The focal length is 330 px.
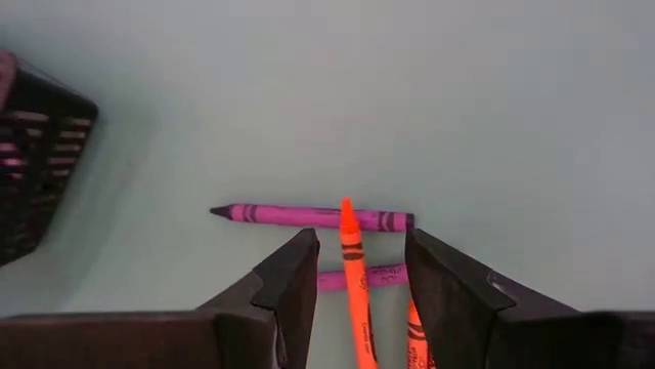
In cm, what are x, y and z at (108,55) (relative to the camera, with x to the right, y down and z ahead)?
(-10.0, -6.0, 14.9)

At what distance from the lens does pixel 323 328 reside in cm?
14.7

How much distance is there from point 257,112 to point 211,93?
2.2 cm

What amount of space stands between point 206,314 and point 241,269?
0.118 meters

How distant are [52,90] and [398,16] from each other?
144mm

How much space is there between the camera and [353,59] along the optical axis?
140 millimetres

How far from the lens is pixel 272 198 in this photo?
146 mm

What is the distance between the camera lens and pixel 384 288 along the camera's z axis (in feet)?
0.471

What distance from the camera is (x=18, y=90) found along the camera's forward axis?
0.122 m

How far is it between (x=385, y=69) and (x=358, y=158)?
0.039 meters

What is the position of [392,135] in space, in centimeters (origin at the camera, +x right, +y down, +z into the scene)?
(2.6, -2.2, 14.0)

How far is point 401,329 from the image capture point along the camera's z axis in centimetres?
14.4

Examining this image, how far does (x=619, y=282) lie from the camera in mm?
136

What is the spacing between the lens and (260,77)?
143 mm
